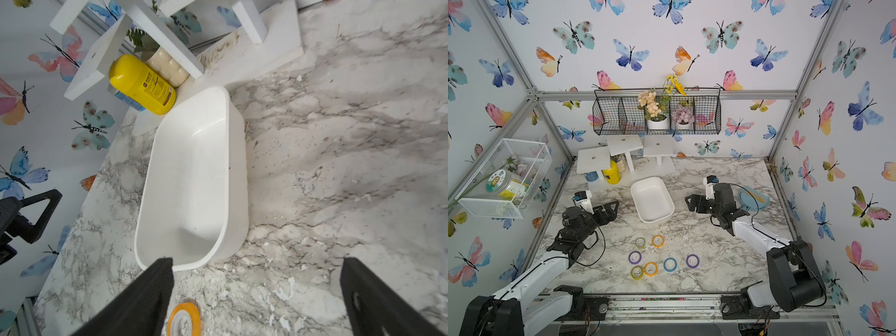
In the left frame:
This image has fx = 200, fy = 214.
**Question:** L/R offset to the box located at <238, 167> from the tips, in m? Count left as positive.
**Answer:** 0.018

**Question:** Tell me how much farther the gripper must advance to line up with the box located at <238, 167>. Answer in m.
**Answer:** 0.158

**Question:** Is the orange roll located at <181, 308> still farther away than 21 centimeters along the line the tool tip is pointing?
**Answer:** no

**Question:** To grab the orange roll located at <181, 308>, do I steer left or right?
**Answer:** left

